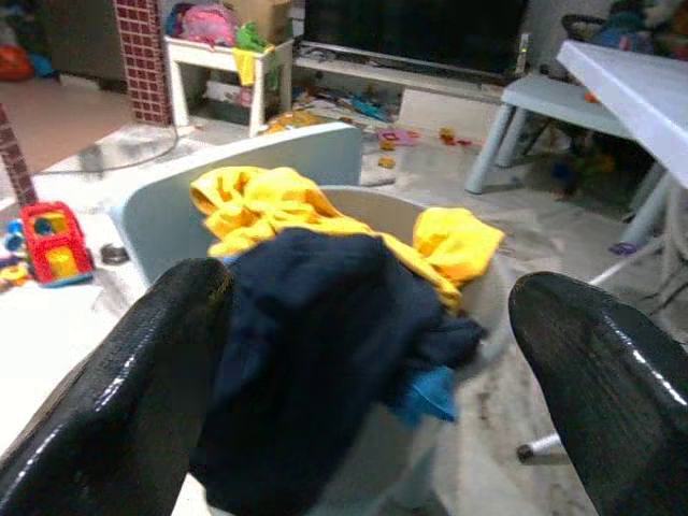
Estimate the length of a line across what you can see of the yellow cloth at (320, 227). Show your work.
Real span ≈ 33.7 cm
Edge pixels: (191, 198), (486, 266)
Apparent span = √((486 - 191)² + (266 - 198)²) = 303 px
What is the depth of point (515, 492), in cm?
89.1
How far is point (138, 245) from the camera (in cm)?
44.6
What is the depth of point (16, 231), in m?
1.28
